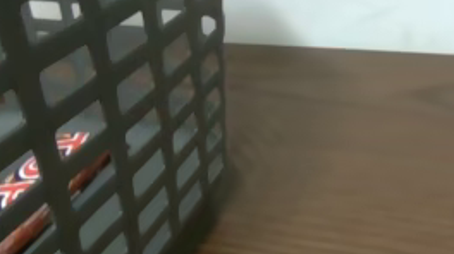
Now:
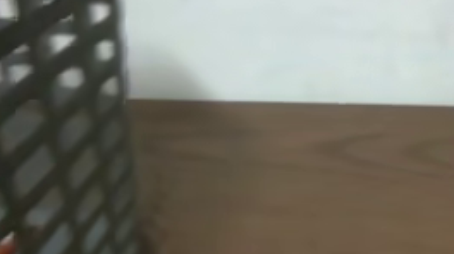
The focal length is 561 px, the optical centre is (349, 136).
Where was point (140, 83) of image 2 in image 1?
[230, 26]
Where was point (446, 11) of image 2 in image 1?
out of view
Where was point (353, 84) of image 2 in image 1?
[451, 34]
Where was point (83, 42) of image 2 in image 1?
out of view
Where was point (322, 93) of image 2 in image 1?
[417, 42]
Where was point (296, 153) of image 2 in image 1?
[389, 97]
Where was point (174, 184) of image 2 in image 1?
[263, 119]
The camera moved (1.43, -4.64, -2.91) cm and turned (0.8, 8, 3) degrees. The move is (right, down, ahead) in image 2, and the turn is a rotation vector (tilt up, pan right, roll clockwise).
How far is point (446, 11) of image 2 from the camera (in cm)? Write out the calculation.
In image 1: out of view, so can't triangulate
Estimated depth ≈ 59.4 cm
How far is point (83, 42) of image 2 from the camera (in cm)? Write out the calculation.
In image 1: out of view, so can't triangulate
Estimated depth ≈ 27.1 cm
